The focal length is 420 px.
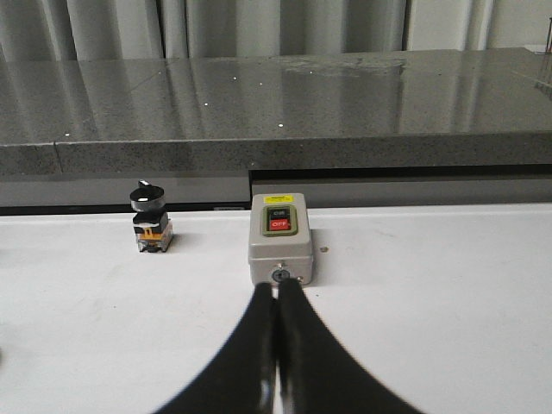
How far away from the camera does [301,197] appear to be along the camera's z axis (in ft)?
1.498

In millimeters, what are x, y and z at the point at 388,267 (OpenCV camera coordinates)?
(116, 71, 427)

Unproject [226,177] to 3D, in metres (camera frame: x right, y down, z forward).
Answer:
(-0.058, -0.025, 0.527)

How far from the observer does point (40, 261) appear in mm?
454

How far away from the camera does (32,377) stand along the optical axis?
32.1 centimetres

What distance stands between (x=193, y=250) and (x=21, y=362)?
18.4 cm

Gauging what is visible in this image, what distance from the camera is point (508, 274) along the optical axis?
411 mm

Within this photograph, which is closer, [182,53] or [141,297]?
[141,297]

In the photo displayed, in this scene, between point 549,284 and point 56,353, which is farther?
point 549,284

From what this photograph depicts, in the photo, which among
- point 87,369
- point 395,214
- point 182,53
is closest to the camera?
point 87,369

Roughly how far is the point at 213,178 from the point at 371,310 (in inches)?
9.99

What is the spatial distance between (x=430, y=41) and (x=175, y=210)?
2.730 ft

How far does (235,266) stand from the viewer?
0.436 meters

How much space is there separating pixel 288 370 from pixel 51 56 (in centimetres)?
123.9

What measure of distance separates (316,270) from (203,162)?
0.619ft

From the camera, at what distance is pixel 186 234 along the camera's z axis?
49.6 centimetres

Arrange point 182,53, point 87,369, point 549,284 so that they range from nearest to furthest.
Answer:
point 87,369
point 549,284
point 182,53

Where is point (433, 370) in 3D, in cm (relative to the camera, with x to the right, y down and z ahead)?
(11.8, 12.8, 31.5)

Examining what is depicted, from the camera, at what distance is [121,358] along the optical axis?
335 mm

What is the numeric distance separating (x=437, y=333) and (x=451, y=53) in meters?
0.842

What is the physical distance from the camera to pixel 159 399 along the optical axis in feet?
0.990

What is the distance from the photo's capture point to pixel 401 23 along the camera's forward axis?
1047mm

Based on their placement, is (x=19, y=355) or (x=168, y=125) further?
(x=168, y=125)
